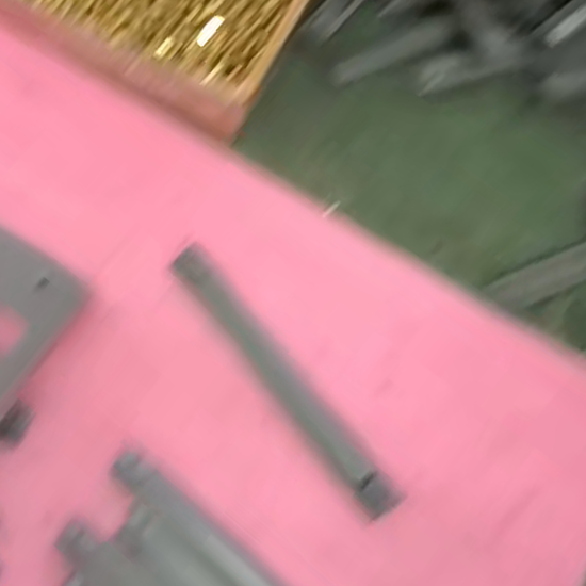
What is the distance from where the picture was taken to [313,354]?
393mm

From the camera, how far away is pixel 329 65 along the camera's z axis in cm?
41.7

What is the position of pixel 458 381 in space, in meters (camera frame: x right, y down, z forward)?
(0.078, 0.040, 0.410)

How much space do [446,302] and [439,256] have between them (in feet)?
0.077

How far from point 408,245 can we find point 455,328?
4.6 cm

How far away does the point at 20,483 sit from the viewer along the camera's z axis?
35.5cm

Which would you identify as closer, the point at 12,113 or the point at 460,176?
the point at 12,113

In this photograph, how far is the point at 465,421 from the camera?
407 mm

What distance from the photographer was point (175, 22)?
0.369m

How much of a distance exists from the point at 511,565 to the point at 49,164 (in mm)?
285

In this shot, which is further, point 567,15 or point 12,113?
point 567,15

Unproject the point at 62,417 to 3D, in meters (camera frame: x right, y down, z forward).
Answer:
(-0.106, 0.056, 0.363)

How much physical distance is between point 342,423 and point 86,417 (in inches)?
4.68

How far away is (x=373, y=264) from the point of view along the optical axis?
409mm

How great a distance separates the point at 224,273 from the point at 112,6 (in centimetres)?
14.1

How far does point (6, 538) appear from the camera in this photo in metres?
0.350

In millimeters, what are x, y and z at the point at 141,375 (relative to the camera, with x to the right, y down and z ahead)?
(-72, 37, 372)

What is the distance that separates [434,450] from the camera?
40.1 cm

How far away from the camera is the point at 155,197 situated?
38.8cm

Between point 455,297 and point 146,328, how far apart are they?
15.5 centimetres
